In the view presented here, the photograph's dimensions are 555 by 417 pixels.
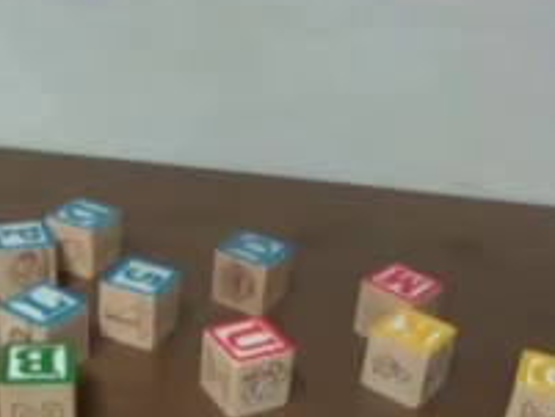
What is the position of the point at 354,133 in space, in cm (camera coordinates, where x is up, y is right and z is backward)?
(4.9, 5.1, -61.9)

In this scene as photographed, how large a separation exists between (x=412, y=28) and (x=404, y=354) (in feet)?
0.852

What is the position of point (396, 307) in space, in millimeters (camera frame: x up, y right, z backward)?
(-49, 56, -435)

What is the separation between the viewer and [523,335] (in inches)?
18.68

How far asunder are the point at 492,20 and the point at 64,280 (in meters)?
0.311

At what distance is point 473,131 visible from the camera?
0.614m

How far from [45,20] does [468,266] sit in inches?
12.36

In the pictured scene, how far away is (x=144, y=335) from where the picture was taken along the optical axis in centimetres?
42.3

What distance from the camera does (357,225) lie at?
576 millimetres

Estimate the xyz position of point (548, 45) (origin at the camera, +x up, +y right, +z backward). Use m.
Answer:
(0.100, 0.168, -0.589)

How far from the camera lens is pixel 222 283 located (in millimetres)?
465

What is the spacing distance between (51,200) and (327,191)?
0.606ft

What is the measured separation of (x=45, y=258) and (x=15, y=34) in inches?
8.50

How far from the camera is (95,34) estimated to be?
59.8 centimetres

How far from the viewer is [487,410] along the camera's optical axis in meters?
0.412

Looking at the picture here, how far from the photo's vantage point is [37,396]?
34.7 centimetres

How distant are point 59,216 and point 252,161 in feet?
0.621

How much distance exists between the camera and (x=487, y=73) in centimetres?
59.8
